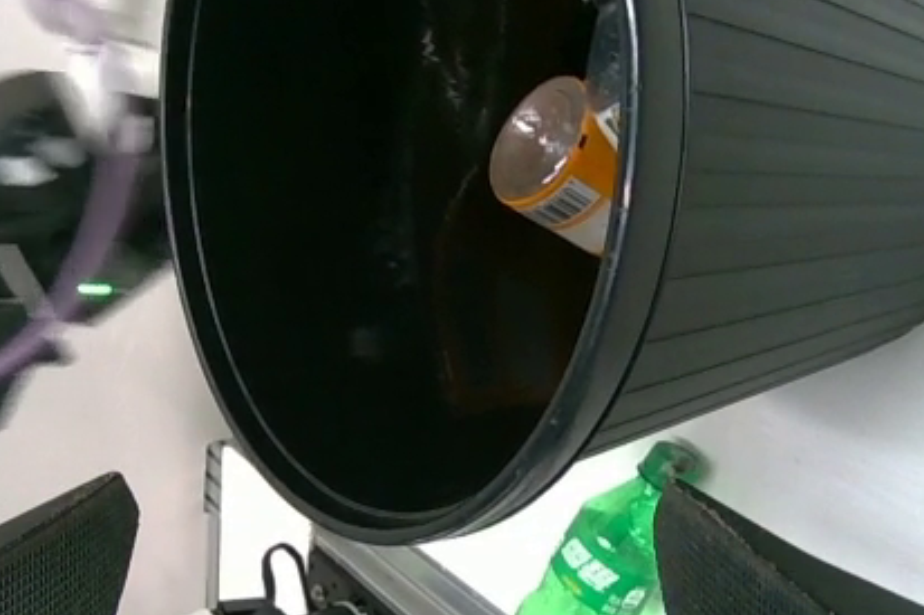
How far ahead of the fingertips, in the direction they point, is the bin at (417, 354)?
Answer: 17.0 cm
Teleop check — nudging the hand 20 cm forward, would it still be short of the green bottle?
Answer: No
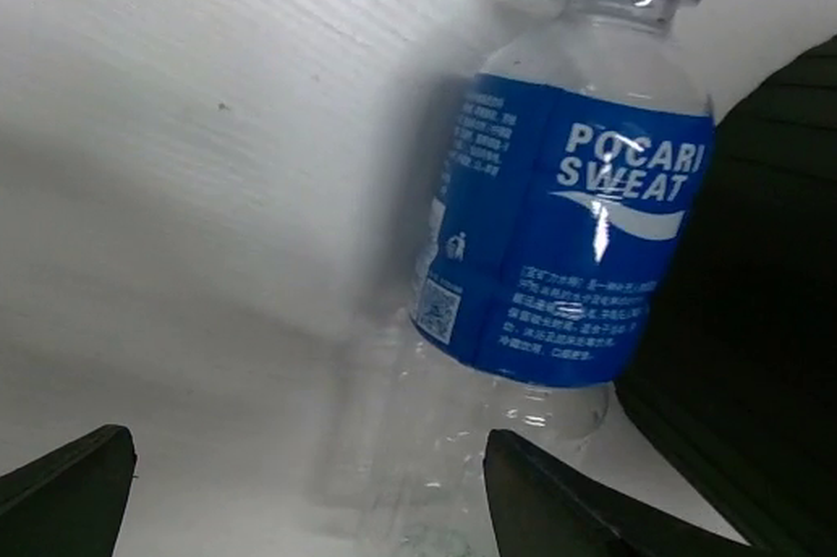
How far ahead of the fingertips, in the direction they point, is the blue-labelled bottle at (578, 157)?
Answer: 3.9 cm
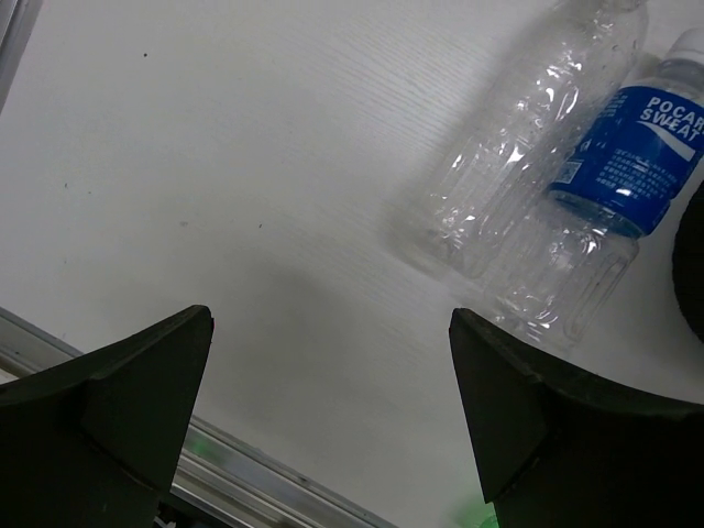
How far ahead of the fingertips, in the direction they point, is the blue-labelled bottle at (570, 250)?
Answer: 12.0 cm
